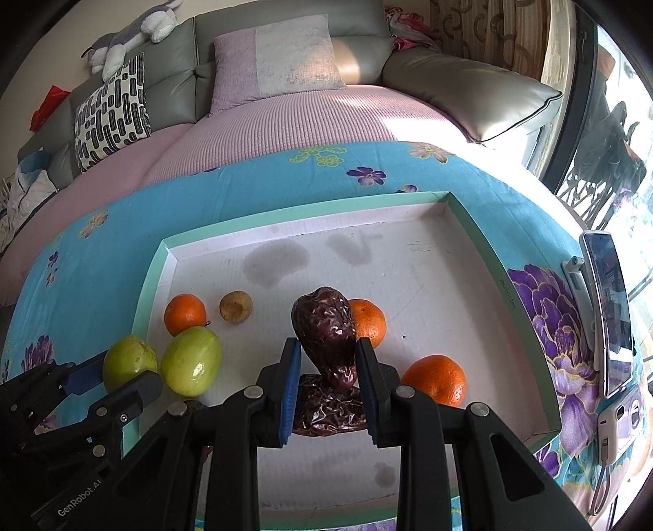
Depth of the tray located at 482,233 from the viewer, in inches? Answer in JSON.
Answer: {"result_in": 7}
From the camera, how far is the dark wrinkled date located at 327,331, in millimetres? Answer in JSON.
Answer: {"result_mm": 115}
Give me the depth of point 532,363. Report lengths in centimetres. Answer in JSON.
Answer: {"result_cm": 13}
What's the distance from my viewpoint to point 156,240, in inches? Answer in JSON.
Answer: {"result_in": 10}
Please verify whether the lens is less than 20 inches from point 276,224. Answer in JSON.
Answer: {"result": true}
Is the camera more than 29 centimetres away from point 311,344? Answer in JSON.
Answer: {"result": false}
